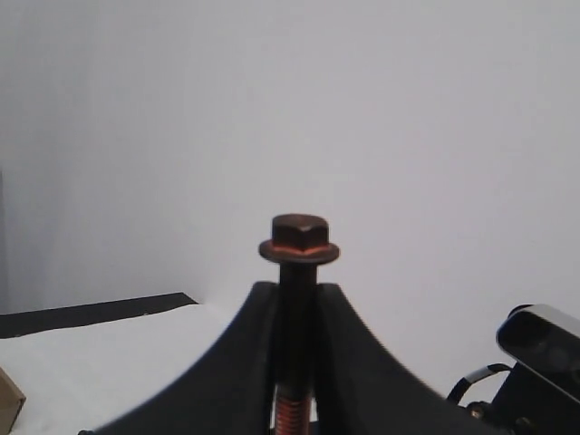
Prompt: Please tell me the depth of pixel [217, 45] as seen from the camera.
Response: about 939mm

Prompt: need distance pixel [39, 307] to pixel [435, 68]
Response: about 1088mm

Prompt: Where along the depth axis is pixel [39, 307], counting from the camera?
Response: about 1151mm

Prompt: pixel [335, 294] or pixel [344, 34] nearer to camera
Response: pixel [335, 294]

Prompt: How far into the scene is pixel [435, 68], counting from the camera?
Response: about 713mm

